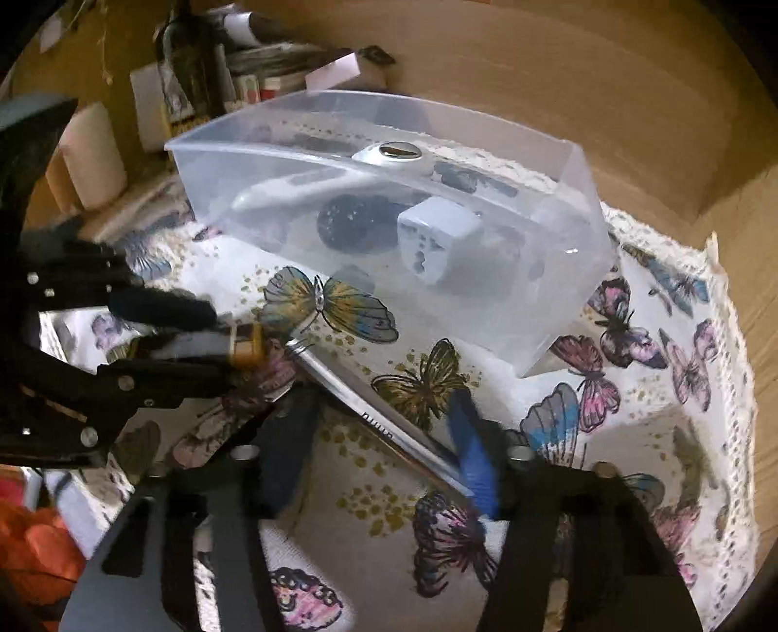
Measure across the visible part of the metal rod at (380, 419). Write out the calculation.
Actual size ≈ 1.2 cm
Edges: (371, 431), (391, 406)
Apparent size = √((391 - 371)² + (431 - 406)²) = 32 px
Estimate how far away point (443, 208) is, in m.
0.094
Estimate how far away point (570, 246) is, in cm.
7.8
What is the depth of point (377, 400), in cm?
11.5
